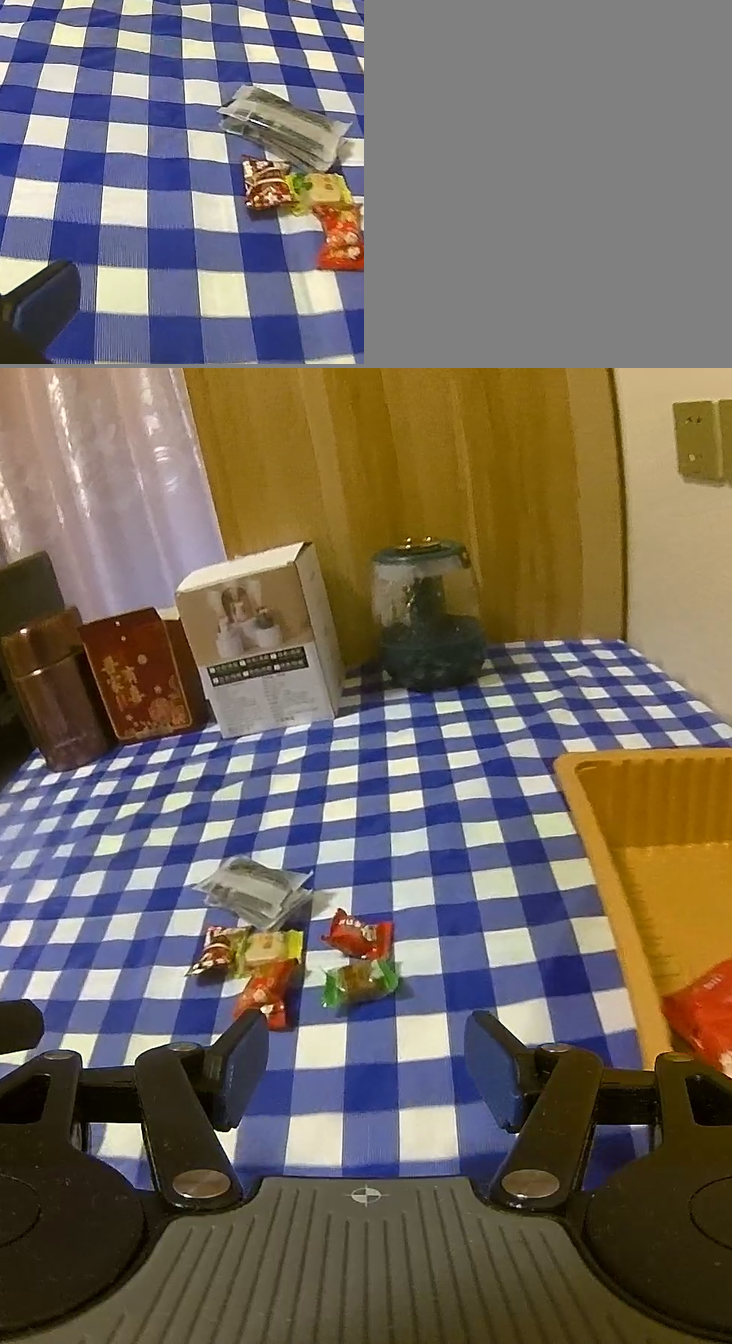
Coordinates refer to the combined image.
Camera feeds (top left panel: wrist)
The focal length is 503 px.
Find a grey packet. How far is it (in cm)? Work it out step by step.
Pixel: (283, 127)
Endpoints: (223, 104), (341, 155)
Apparent size = sqrt((341 - 223)**2 + (155 - 104)**2) = 129 px
True size ~ 9.1 cm
Depth = focal length * true size / apparent size = 503 * 9.1 / 129 = 35.5 cm
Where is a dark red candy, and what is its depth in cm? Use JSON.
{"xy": [264, 184], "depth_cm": 32.1}
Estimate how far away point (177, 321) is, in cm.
25.5
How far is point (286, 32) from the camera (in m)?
0.472
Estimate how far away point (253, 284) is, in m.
0.281
